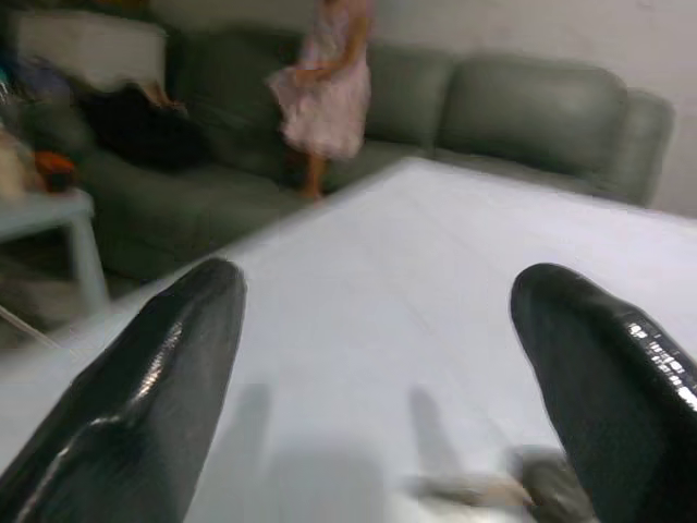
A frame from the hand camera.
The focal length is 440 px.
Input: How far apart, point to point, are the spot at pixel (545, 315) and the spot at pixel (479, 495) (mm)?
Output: 129 mm.
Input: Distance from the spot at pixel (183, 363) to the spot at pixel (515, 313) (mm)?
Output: 75 mm.
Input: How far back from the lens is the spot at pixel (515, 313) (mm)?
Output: 105 mm.
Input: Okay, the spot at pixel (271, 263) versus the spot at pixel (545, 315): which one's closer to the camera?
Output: The spot at pixel (545, 315).
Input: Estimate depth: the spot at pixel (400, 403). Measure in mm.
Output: 227 mm.
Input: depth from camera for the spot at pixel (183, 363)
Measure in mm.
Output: 66 mm.
